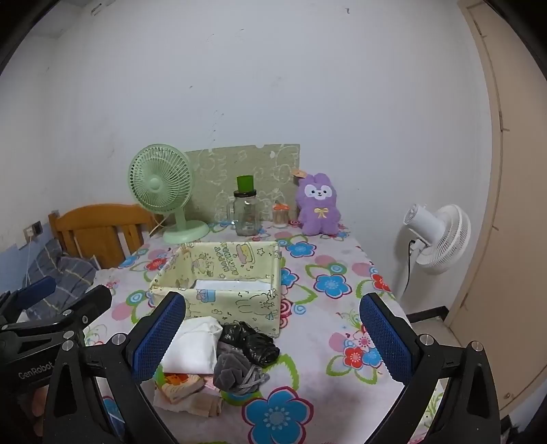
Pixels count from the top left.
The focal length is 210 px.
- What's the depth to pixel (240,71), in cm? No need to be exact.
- About 58 cm
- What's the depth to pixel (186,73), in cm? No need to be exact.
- About 57 cm
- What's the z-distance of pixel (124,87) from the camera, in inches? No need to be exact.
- About 22 in
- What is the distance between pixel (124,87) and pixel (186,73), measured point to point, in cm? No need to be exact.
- About 31 cm
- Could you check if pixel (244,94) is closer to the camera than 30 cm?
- No
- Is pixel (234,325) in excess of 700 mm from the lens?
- No
